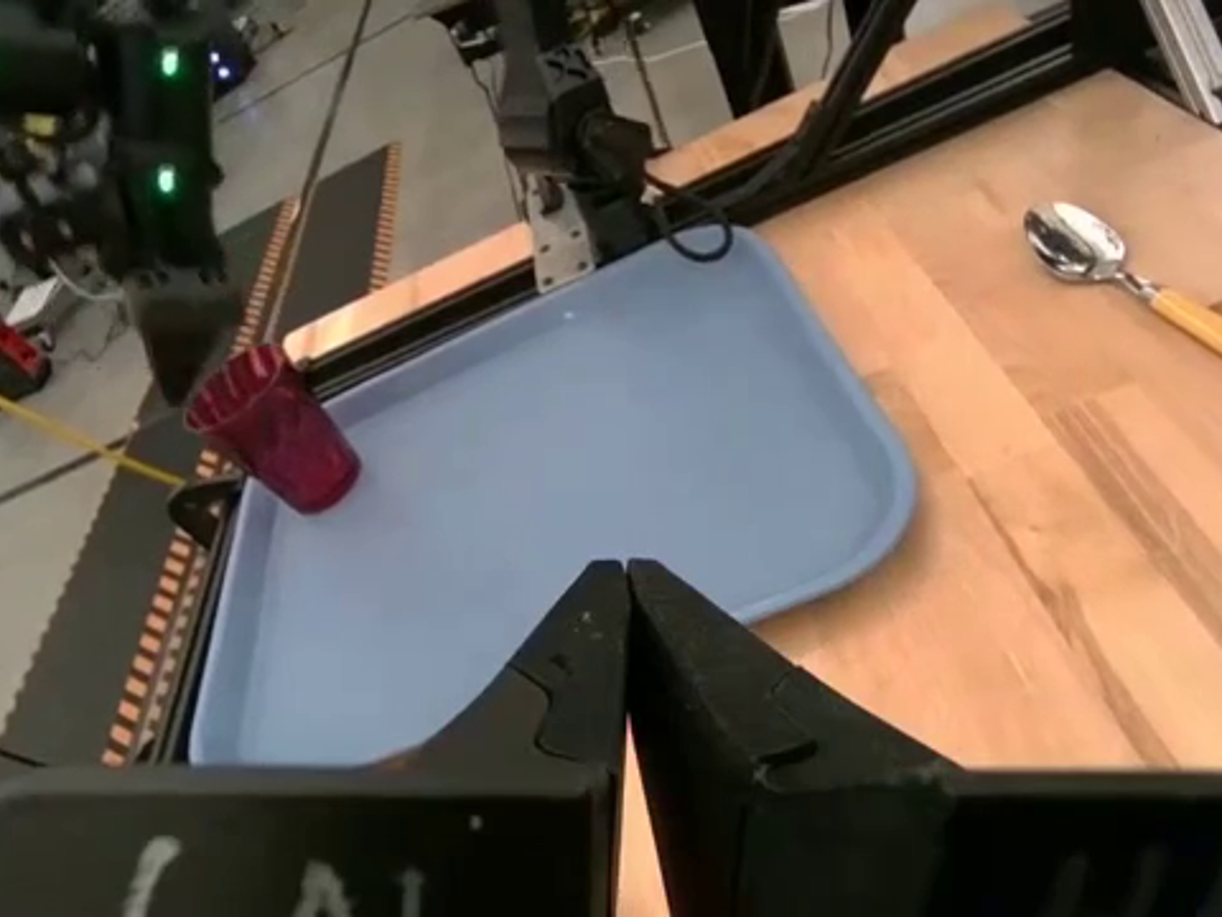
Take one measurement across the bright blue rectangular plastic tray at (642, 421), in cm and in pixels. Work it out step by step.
Real size ≈ 45.3 cm
Edges: (217, 612), (855, 377)
Apparent size = sqrt((855 - 217)^2 + (612 - 377)^2) = 680 px
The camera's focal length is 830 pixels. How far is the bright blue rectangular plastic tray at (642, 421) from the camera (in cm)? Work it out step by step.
Depth = focal length * real size / apparent size = 830 * 45.3 / 680 = 55.3 cm
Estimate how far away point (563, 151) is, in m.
0.608
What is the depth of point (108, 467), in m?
2.914
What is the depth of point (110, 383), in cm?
343.4
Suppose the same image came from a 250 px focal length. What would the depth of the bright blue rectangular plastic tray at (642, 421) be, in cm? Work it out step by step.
Depth = focal length * real size / apparent size = 250 * 45.3 / 680 = 16.7 cm
